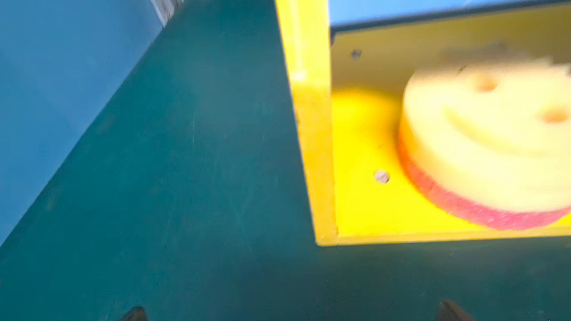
Does the end effector have to travel left to line up with the round smiley sponge at pixel x=512, y=139? Answer in JSON. -> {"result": false}
how far forward along the gripper's axis is the round smiley sponge at pixel x=512, y=139 relative to the finger tips
[metres] No need to be exact. Answer in JSON. -> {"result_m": 0.07}
If I want the jaws centered on the round smiley sponge at pixel x=512, y=139 vertically in the wrist view, how far up or down do I go? [metres] No need to be exact. Answer in JSON. Use signs: + is up. -> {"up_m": 0.03}
